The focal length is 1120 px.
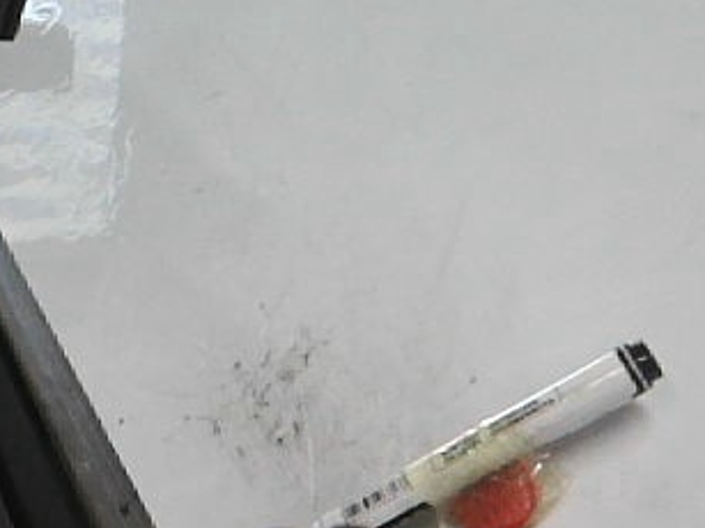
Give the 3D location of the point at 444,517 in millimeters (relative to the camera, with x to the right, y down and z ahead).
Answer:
(28, 78, 345)

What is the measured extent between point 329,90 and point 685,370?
227 mm

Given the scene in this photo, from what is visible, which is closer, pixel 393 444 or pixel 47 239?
pixel 393 444

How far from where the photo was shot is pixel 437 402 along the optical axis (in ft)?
1.250

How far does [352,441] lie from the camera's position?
0.387 m

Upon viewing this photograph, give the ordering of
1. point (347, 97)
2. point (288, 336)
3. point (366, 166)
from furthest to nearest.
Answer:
point (347, 97) > point (366, 166) > point (288, 336)

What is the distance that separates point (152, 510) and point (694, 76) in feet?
0.822

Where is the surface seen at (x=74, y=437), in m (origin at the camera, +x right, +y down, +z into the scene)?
(-0.111, 0.069, 0.442)

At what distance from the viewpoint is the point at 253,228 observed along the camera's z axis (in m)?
0.477

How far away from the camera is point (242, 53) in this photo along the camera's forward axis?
558 mm

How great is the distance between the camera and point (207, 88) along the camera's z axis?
55.5 centimetres

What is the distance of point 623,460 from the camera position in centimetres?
33.6

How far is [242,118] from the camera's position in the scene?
20.74 inches

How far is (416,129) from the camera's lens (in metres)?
0.465

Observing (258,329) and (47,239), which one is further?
(47,239)

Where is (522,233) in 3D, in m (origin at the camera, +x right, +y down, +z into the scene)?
(0.061, -0.011, 0.407)

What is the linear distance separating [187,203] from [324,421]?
0.504ft

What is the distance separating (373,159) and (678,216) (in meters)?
0.137

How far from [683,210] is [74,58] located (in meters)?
0.380

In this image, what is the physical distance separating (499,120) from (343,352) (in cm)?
11.2

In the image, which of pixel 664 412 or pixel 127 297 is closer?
pixel 664 412

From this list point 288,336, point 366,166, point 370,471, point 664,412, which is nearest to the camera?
point 664,412

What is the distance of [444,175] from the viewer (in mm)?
443
